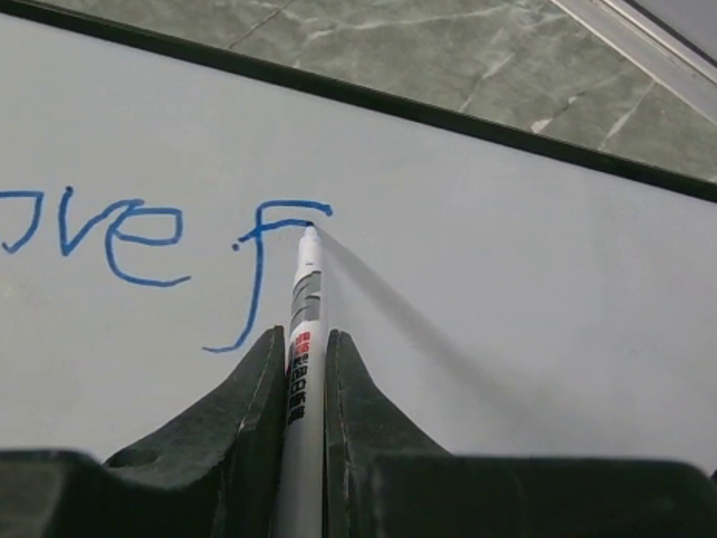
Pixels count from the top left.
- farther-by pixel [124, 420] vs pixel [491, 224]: 4.9 cm
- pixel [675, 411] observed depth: 24.3 cm
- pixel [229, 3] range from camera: 50.5 cm
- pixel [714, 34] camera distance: 46.4 cm
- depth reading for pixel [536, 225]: 20.7 cm
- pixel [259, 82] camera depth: 18.8 cm
